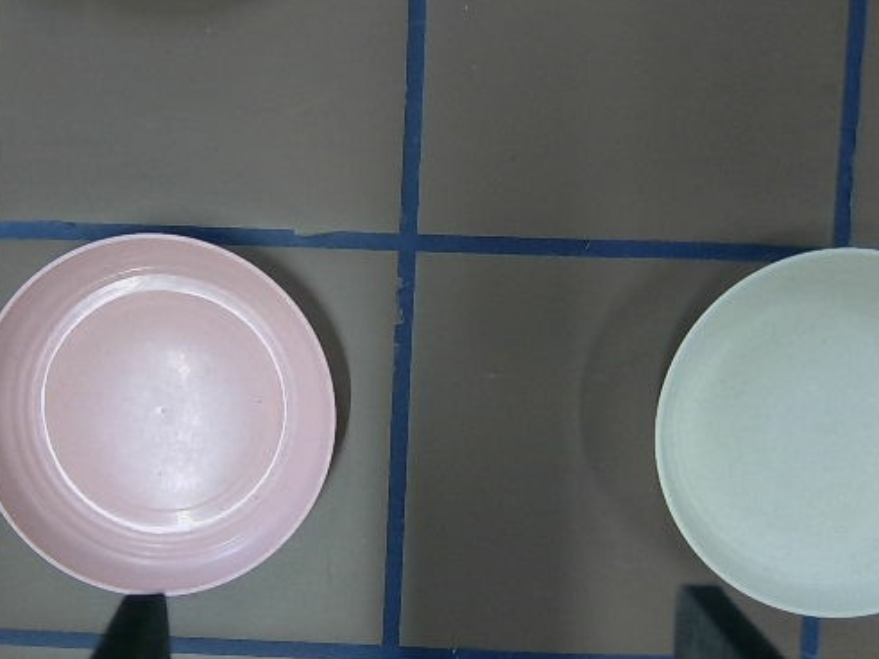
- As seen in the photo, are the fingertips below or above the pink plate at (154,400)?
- Below.
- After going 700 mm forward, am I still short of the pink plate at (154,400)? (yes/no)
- No.
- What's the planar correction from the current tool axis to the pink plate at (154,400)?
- Left by 5.1 in; down by 1.3 in.
